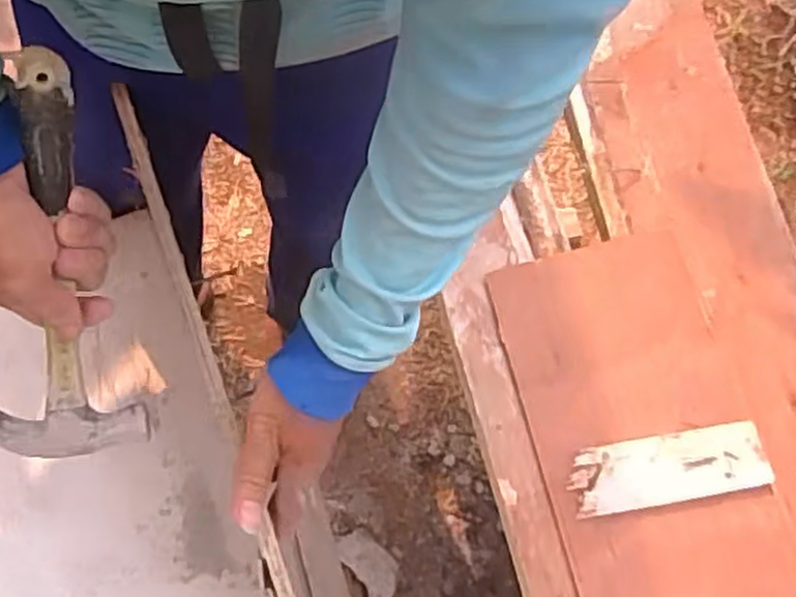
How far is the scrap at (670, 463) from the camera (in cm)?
73.7
